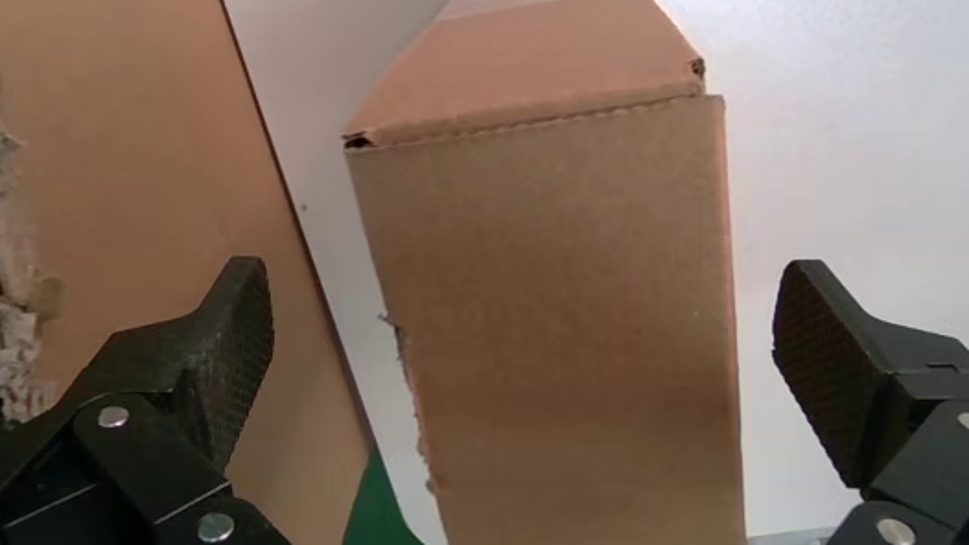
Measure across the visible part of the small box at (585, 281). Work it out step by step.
Real size ~ 5.1 cm
Endpoints: (382, 293), (731, 274)
Size in pixels = sqrt((731 - 382)**2 + (293 - 274)**2) = 350 px
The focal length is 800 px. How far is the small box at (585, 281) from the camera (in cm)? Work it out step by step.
Depth = focal length * real size / size in pixels = 800 * 5.1 / 350 = 11.7 cm
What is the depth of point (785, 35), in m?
0.338
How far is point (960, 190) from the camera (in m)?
0.367
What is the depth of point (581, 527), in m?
0.138
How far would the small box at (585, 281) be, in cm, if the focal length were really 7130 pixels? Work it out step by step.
Depth = focal length * real size / size in pixels = 7130 * 5.1 / 350 = 103.9 cm
